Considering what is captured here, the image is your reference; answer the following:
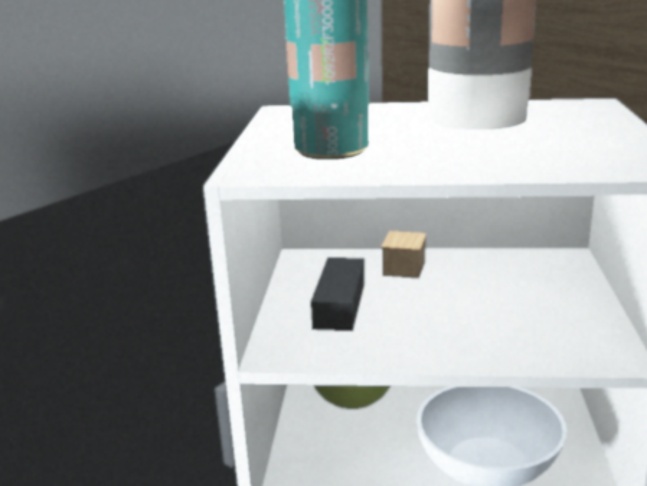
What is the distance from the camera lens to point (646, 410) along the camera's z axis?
51.9 cm

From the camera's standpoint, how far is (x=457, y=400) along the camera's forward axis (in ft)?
2.132

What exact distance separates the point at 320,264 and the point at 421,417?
0.534 feet

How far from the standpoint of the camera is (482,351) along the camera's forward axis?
52.9 centimetres

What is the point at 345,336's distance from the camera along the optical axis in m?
0.556

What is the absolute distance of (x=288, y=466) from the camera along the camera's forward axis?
2.055ft

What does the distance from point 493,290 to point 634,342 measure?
0.400ft

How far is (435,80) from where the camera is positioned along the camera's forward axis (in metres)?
0.570

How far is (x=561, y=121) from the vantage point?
1.886 feet

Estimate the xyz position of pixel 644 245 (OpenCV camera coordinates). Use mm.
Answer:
(225, 2, 527)

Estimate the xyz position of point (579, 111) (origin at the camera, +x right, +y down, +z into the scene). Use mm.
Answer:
(203, -104, 602)

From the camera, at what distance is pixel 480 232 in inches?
27.14

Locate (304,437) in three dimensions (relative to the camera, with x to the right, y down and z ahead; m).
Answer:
(-0.017, 0.173, 0.662)

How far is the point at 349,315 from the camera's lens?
55.6 cm
